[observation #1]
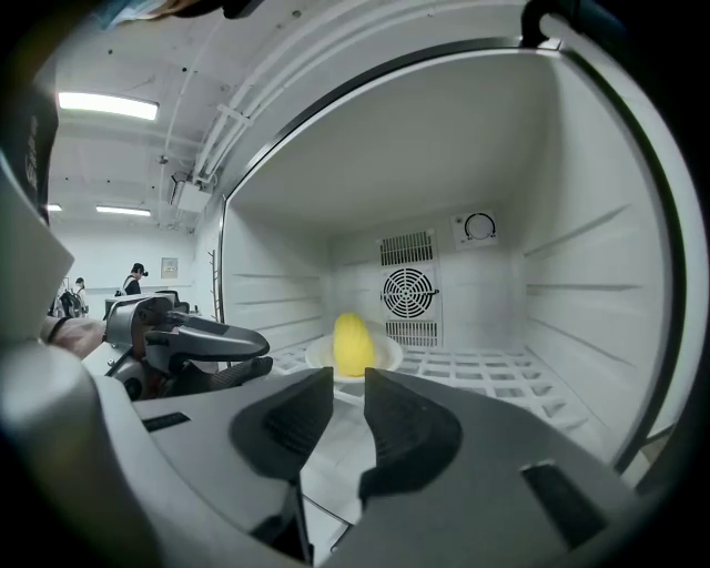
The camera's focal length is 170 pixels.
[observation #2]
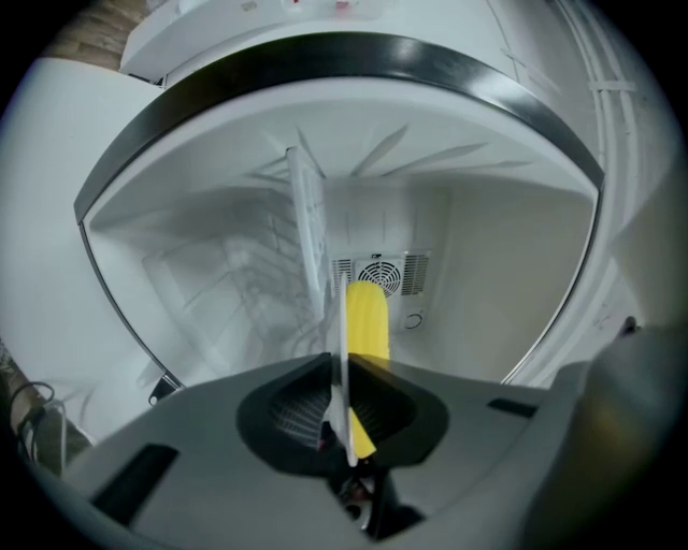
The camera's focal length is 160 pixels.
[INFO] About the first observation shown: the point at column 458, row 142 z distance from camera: 10.9 centimetres
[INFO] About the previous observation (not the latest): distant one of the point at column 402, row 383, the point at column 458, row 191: the point at column 458, row 191
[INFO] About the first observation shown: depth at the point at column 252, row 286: 22.5 centimetres
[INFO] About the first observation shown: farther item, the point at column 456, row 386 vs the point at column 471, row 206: the point at column 471, row 206
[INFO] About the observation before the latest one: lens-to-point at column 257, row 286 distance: 23.3 centimetres
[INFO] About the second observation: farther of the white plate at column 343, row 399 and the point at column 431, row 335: the point at column 431, row 335
